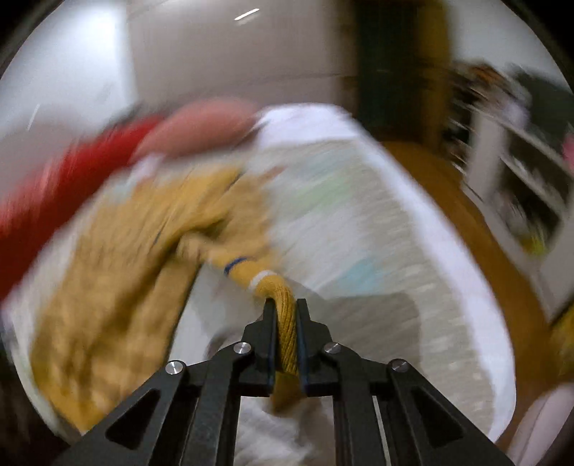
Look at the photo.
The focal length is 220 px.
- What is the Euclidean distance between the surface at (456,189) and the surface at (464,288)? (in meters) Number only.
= 1.80
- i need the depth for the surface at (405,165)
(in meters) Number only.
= 1.75
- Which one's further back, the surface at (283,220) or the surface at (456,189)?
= surface at (456,189)
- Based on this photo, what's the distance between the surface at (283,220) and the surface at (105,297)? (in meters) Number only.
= 0.29
